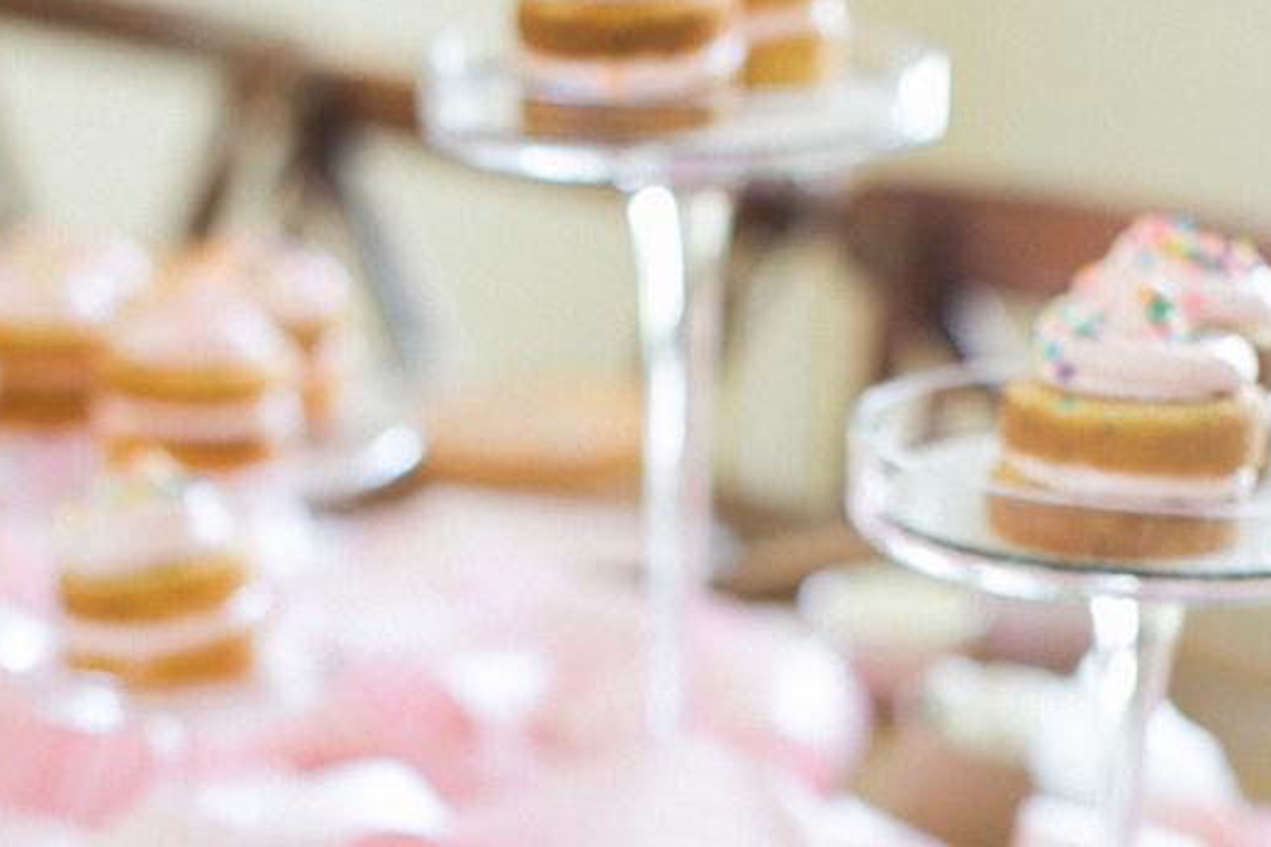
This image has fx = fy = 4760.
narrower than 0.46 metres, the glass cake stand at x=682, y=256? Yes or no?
Yes
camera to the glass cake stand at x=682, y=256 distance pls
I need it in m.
1.67 metres
